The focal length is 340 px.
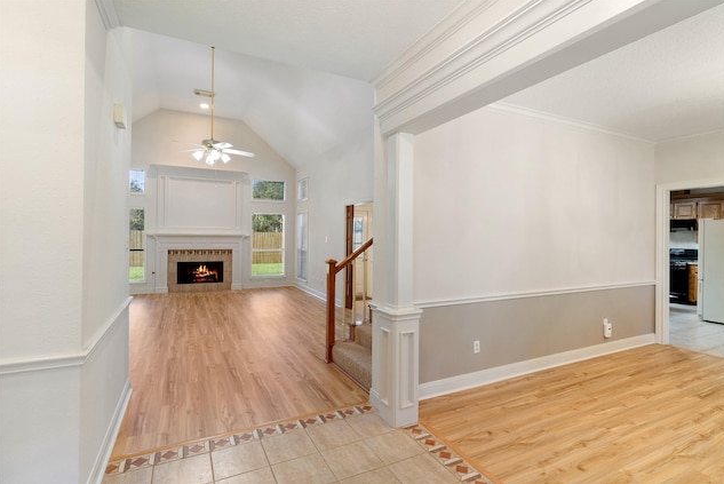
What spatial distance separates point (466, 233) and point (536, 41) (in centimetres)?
188

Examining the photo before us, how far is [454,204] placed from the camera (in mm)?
3104

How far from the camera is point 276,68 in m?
5.24

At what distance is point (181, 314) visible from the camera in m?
5.98

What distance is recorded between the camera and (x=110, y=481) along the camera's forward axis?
1909mm

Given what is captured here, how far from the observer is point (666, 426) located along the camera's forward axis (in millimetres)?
2571

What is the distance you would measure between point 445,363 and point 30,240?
290 cm

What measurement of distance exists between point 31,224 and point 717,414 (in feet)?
15.3

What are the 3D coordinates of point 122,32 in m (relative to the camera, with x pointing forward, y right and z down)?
(2.45, -1.72, -1.50)

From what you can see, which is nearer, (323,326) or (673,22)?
(673,22)

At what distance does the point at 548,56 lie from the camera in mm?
1450

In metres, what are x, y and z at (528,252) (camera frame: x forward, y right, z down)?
(3.53, 1.72, 0.11)

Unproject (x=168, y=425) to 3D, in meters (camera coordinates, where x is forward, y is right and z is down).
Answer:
(2.49, -1.41, 1.33)

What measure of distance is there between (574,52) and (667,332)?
485 centimetres

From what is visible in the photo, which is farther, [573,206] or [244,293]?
[244,293]

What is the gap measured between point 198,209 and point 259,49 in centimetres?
685

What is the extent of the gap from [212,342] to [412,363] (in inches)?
118

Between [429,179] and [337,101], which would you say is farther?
[337,101]

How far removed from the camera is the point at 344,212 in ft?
21.1

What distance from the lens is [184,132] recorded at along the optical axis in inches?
317

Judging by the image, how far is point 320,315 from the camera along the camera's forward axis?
19.6 ft

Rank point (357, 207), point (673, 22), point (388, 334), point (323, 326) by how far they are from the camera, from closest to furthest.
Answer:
point (673, 22) → point (388, 334) → point (323, 326) → point (357, 207)

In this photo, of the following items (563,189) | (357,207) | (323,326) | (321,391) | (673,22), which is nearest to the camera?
(673,22)
